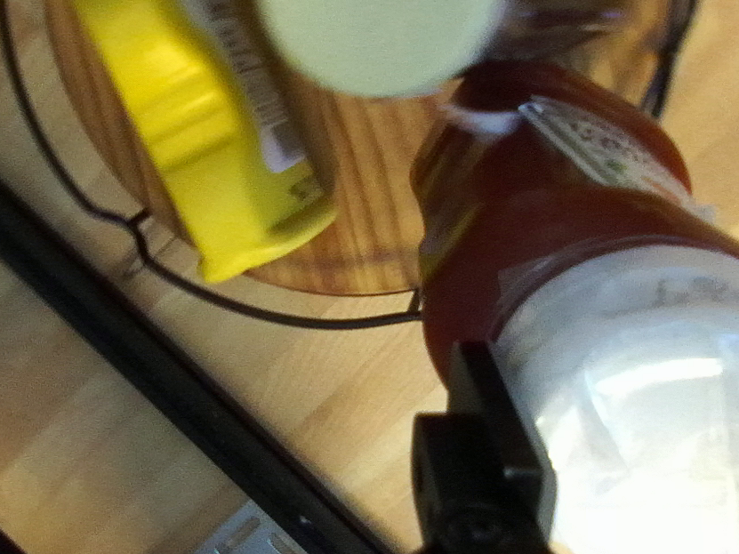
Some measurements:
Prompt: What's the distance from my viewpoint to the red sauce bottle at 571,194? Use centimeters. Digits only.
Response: 17.1

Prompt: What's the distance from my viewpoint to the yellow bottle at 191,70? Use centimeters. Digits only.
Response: 28.4

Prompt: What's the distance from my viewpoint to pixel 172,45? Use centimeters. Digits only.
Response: 28.3

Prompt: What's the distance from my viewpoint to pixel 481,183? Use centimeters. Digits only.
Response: 19.0

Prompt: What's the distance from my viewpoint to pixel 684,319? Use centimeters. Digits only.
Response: 13.9

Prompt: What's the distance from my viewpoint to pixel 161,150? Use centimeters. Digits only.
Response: 29.2

